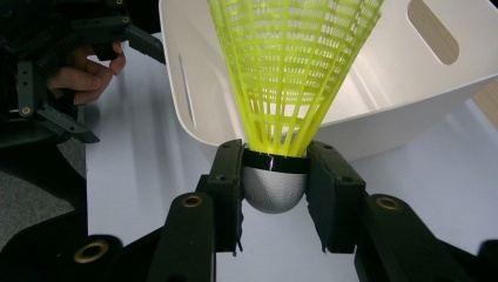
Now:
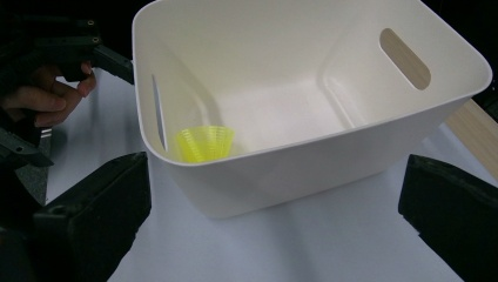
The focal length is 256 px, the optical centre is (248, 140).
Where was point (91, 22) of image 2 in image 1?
[119, 1]
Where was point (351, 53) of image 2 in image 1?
[376, 25]
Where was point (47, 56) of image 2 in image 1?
[82, 39]
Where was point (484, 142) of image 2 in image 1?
out of view
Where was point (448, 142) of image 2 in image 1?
[472, 117]
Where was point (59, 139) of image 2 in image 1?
[92, 114]
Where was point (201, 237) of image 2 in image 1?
hidden
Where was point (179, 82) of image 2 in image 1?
[202, 59]
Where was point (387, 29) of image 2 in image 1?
[416, 0]
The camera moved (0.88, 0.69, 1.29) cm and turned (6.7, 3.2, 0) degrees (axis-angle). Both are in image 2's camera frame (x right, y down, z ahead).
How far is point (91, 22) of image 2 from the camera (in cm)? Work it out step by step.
In image 1: (119, 1)
Lens distortion: small
With the camera's turn undone = (119, 1) rotated by (-6.7, -3.2, 0) degrees = (108, 34)
Disparity in x = 108 - 91 = 17 px
Pixels from centre = 108 - 248 = -140 px
Depth = (focal length * move right - pixels from centre * move ahead) / disparity = (256 * 0.88 - (-140) * 1.29) / 17 = (225.28 - (-180.6)) / 17 = 405.88 / 17 = 23.9 cm
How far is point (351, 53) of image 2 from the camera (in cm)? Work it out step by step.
In image 1: (376, 25)
Lens distortion: small
With the camera's turn undone = (376, 25) rotated by (-6.7, -3.2, 0) degrees = (354, 62)
Disparity in y = 62 - 53 = 9 px, too small to triangulate
Depth by eye: about 33.5 cm
